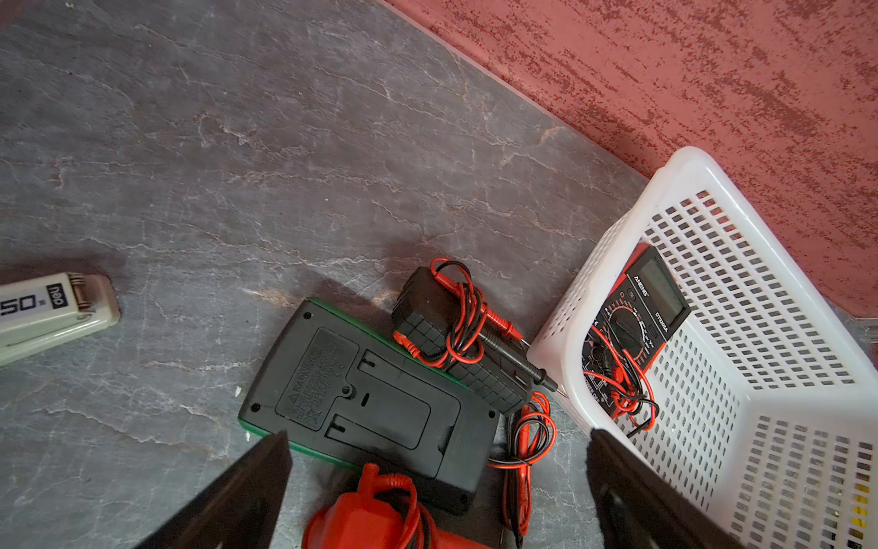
[request] Lateral shift needed to align the end effector with the black lead-wrapped meter near 452,332?
[reply] right: 1.1 centimetres
[request] If the end effector travels 4.6 centimetres straight along where it's pointed, does it stop short of the black lead-wrapped meter near 452,332?
[reply] yes
